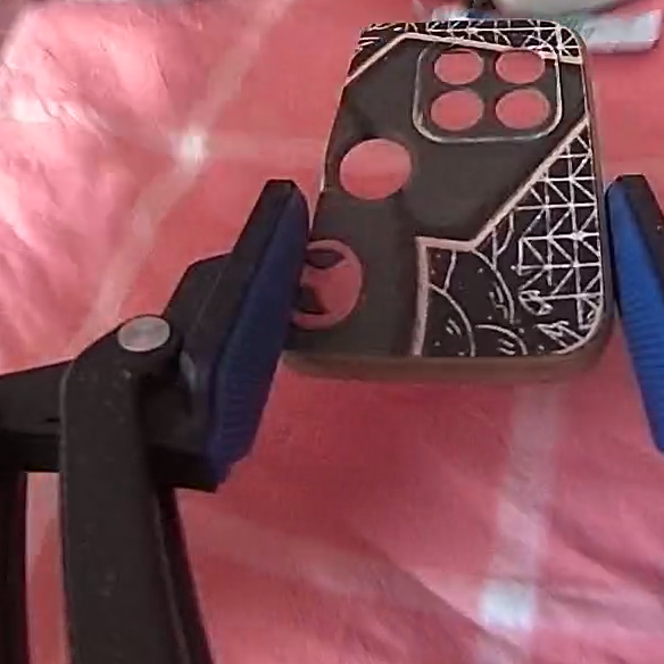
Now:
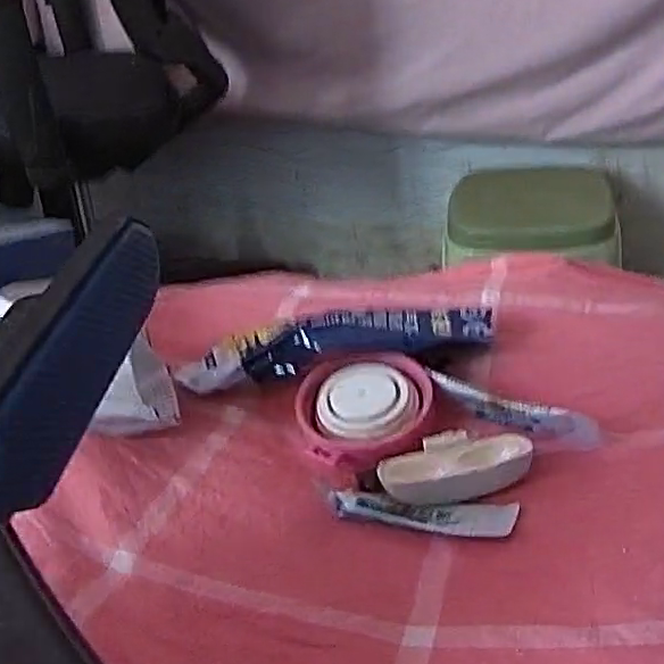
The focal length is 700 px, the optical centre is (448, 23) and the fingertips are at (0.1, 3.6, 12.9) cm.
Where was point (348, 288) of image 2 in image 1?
out of view
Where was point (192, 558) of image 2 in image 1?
[276, 121]
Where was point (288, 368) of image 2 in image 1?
out of view
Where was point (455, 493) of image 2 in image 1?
out of view
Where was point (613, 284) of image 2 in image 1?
out of view
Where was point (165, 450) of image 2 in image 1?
[230, 5]
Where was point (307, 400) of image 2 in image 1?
out of view
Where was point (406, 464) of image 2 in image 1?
out of view
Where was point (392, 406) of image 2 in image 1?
out of view
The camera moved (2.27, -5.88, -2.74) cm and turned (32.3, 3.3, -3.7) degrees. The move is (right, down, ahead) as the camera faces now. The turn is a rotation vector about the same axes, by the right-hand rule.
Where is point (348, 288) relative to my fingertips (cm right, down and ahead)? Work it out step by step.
In image 1: out of view, so can't triangulate
Estimated depth ≈ 35.7 cm
Right of the camera ≈ -5.4 cm
Down from the camera ≈ 14.3 cm
Offset = (right, down, depth) − fingertips = (-5.4, 14.3, 35.7) − (0.1, 3.6, 12.9) = (-5.5, 10.7, 22.8) cm
Between the fingers? no
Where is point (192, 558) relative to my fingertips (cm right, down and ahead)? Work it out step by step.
In image 1: (276, 121)
Lens distortion: too large to triangulate
Estimated depth ≈ 16.9 cm
Right of the camera ≈ -8.5 cm
Down from the camera ≈ 17.7 cm
Offset = (right, down, depth) − fingertips = (-8.5, 17.7, 16.9) − (0.1, 3.6, 12.9) = (-8.6, 14.1, 4.0) cm
Between the fingers? no
